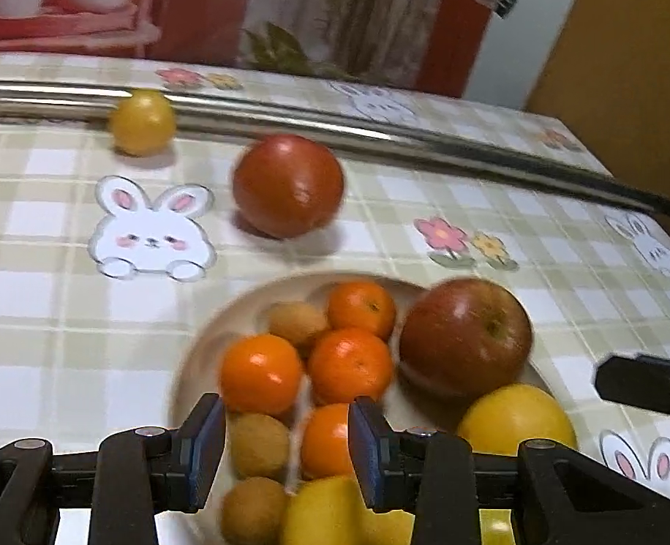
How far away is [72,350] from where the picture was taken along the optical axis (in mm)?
236

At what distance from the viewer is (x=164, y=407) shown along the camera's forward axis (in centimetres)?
23.2

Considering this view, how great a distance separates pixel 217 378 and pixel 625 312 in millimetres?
334

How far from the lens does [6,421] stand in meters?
0.198

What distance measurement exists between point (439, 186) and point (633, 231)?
0.241m

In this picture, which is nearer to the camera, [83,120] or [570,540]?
[570,540]

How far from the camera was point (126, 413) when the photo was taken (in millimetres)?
223

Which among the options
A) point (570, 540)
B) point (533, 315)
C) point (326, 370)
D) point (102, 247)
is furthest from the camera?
point (533, 315)

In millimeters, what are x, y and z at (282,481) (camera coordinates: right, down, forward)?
(-20, 84, 209)

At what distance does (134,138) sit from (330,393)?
22.2cm

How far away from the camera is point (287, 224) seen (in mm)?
323

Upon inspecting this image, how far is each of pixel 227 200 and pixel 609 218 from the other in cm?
39.6

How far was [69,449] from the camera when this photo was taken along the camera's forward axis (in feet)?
0.658

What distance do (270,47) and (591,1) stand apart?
0.458 meters

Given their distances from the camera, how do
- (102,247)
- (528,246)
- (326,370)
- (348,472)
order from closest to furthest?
1. (348,472)
2. (326,370)
3. (102,247)
4. (528,246)

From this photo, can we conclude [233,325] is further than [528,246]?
No

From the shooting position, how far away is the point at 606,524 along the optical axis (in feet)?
0.222

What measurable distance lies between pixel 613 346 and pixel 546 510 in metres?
0.340

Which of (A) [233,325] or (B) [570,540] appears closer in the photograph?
(B) [570,540]

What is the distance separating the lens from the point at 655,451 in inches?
11.77

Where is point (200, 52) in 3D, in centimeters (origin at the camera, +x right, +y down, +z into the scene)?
(-18.1, -30.5, 70.0)

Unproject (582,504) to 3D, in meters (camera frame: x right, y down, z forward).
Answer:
(0.044, 0.040, 0.082)

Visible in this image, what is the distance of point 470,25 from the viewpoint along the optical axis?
0.792 meters
